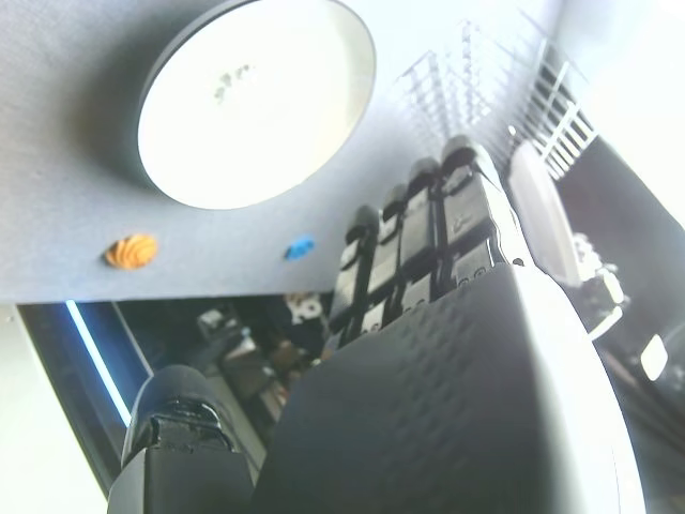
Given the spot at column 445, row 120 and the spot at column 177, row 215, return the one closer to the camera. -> The closer one is the spot at column 177, row 215.
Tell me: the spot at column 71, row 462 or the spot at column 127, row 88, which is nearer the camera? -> The spot at column 127, row 88, I think.
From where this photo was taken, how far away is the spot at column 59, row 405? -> 0.472 m.
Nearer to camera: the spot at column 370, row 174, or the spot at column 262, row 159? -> The spot at column 262, row 159 is the nearer one.
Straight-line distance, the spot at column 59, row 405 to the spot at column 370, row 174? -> That's roughly 0.538 m.
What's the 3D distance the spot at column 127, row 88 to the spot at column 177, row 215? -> My estimate is 0.141 m.
